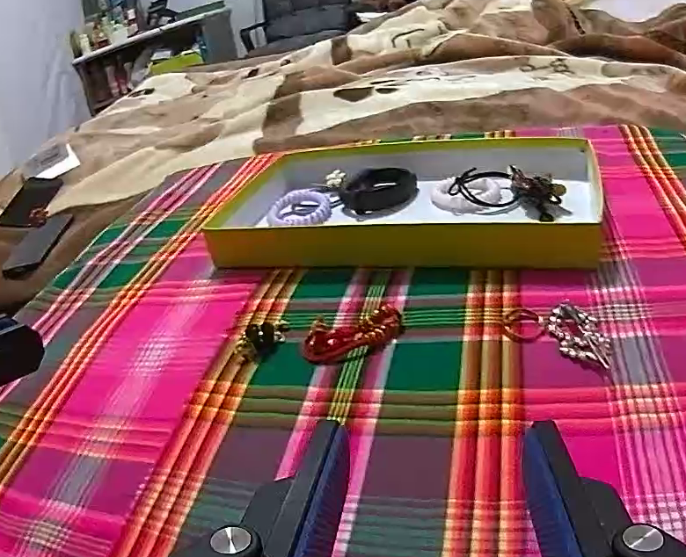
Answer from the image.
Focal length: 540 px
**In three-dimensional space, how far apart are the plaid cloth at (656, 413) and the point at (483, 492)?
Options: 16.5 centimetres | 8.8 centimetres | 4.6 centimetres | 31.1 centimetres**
8.8 centimetres

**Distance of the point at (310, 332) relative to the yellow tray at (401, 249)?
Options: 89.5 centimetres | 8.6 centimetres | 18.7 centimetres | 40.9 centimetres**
8.6 centimetres

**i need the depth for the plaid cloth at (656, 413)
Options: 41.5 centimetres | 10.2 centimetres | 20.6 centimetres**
20.6 centimetres

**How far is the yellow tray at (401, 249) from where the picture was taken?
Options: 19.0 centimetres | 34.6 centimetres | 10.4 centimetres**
34.6 centimetres

